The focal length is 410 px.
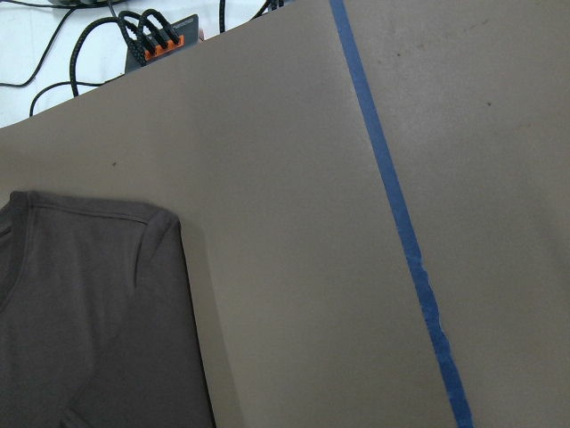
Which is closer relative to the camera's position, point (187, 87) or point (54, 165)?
point (187, 87)

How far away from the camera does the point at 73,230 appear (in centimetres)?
35.2

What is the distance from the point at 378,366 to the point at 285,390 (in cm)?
6.5

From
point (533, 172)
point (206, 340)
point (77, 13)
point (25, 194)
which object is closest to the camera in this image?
point (533, 172)

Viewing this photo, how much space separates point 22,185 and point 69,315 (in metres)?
0.13

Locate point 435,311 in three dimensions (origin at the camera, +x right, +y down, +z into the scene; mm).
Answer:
(95, 63, 262)

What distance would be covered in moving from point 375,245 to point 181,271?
14.6cm

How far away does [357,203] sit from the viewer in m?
0.29

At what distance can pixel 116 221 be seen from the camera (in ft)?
1.12

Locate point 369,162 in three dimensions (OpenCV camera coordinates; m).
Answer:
(0.059, -0.035, 0.293)

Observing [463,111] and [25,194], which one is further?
[25,194]

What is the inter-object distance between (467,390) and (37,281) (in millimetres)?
342

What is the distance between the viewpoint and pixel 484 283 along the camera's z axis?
25.7 cm

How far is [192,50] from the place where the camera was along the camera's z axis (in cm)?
35.5

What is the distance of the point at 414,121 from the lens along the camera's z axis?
28.9 centimetres

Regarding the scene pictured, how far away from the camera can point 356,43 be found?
1.028ft

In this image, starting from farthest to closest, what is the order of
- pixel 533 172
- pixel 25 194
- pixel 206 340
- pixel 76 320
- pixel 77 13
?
pixel 77 13 > pixel 25 194 > pixel 76 320 > pixel 206 340 > pixel 533 172

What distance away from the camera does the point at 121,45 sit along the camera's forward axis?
0.50 m

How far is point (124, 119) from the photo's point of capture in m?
0.36

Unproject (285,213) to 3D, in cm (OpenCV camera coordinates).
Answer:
(-0.1, 0.1, 30.3)

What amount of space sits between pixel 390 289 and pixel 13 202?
33.2cm

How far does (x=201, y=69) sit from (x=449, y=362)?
291 millimetres

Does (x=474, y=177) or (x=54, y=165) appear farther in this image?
(x=54, y=165)
